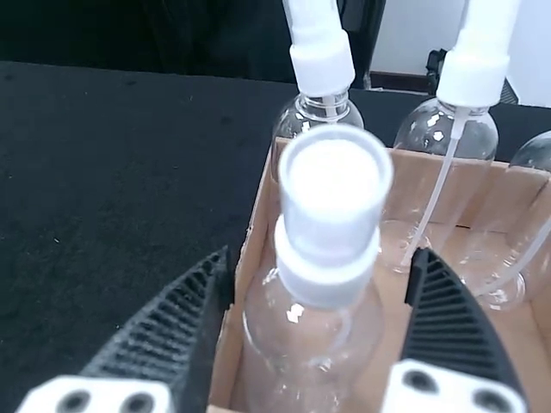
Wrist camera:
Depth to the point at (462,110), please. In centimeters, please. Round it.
That's 16 cm.
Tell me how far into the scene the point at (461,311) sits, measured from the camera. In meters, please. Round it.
Somewhere near 0.10 m.
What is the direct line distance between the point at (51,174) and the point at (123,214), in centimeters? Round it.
It's about 6 cm.
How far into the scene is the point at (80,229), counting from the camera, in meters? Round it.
0.23 m from the camera.
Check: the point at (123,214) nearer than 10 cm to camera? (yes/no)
No.
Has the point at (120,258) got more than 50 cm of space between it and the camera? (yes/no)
No.
